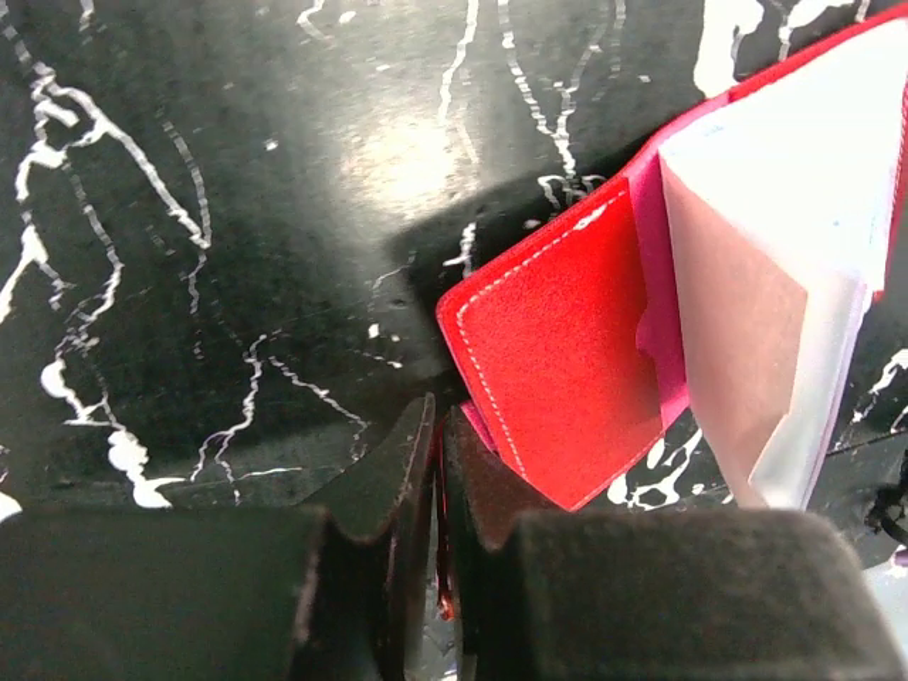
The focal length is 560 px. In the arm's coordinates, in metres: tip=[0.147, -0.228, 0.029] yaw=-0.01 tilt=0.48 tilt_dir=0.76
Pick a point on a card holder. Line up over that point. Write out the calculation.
Card holder: at (561, 355)
Spot straight below the gripper: (419, 383)
Gap right in the image ≈ 0.034 m
Gap up in the image ≈ 0.014 m
Image right, in the arm's axes = (cos(yaw), sin(yaw)) = (cos(-0.01), sin(-0.01)) = (1.000, -0.010)
Image up, in the arm's axes = (-sin(yaw), cos(yaw)) = (0.010, 1.000)
Move = gap right * image right + gap up * image up = 0.034 * (1.000, -0.010) + 0.014 * (0.010, 1.000) = (0.034, 0.014) m
Target = tip + move = (0.147, -0.228) + (0.034, 0.014) = (0.181, -0.214) m
Distance to move = sqrt(0.034^2 + 0.014^2) = 0.037 m
Lined up already (within 0.02 m)? 0.037 >= 0.02, so no
